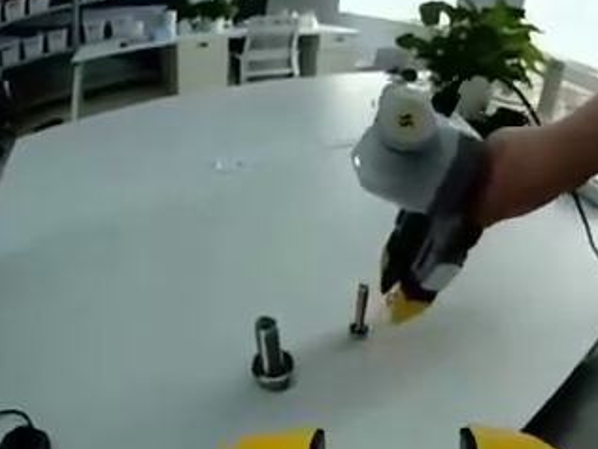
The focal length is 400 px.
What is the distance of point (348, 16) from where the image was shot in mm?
3765

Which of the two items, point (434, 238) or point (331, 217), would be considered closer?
point (434, 238)

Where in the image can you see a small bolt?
[361, 310]

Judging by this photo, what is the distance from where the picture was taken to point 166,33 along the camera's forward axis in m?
2.841

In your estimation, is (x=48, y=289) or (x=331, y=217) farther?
(x=331, y=217)

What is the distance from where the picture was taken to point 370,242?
517 millimetres

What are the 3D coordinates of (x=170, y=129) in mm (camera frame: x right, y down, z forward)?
(-321, -232, 921)

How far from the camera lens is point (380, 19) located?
11.299 ft

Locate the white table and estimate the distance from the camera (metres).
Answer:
[136,248], 0.500 metres

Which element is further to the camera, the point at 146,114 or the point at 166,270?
the point at 146,114

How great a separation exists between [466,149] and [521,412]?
239 mm

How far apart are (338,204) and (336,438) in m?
0.381

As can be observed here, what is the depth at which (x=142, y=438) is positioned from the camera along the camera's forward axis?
275mm

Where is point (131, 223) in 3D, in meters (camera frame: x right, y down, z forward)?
(-0.251, -0.004, 0.552)

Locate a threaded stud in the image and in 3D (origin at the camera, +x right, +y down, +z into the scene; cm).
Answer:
(270, 355), at (-2.6, 10.7, 31.5)

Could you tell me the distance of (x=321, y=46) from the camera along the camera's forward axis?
284.8 centimetres

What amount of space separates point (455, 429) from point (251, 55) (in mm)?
2784

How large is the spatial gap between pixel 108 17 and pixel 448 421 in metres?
4.773

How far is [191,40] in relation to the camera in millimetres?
2864

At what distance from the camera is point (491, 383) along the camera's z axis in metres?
0.315
